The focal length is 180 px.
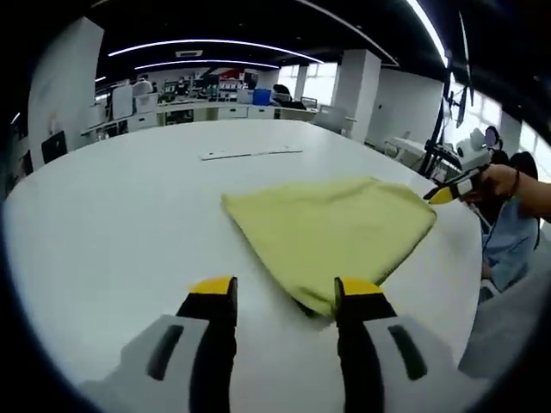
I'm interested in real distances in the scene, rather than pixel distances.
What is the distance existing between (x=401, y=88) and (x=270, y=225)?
5623mm

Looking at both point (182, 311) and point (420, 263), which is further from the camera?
point (420, 263)

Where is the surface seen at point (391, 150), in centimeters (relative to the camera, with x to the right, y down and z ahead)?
(181.2, -87.4, 259.2)

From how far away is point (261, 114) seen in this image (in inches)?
90.08

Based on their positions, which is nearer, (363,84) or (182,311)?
(182,311)

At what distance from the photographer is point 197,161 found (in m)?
0.378

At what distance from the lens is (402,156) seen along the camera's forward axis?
2.067 meters

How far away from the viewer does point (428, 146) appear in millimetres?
706

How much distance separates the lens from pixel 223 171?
346 mm

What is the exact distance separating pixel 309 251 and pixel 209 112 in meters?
2.874

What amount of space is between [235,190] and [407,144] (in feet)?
7.350

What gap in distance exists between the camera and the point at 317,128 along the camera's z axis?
0.972 m

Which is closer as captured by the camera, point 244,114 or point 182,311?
point 182,311

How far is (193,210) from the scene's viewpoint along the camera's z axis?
9.13 inches

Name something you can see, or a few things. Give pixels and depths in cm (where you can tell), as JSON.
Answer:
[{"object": "seated person", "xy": [516, 224]}, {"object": "thin pale strip", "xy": [250, 154], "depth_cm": 44.5}, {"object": "yellow garment", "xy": [331, 232], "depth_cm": 22.8}, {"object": "white table", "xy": [129, 224], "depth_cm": 18.1}]

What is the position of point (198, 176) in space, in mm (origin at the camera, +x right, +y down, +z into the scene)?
(-161, -48, 315)

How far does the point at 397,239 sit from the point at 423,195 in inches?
11.41

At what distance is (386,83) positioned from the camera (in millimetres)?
3806
